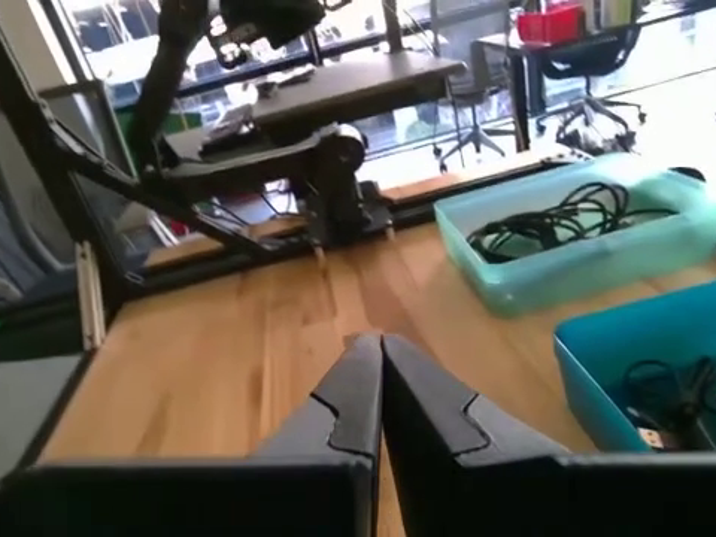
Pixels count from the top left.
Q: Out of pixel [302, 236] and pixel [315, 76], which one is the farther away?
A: pixel [315, 76]
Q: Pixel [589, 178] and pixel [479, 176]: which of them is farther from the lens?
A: pixel [479, 176]
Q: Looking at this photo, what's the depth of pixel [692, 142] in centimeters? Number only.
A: 286.8
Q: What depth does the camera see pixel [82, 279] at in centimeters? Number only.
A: 65.1
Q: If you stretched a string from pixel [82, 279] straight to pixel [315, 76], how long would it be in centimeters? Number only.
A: 91.0
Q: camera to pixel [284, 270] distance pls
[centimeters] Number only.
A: 69.8
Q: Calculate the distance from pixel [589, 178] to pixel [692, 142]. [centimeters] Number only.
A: 285.3
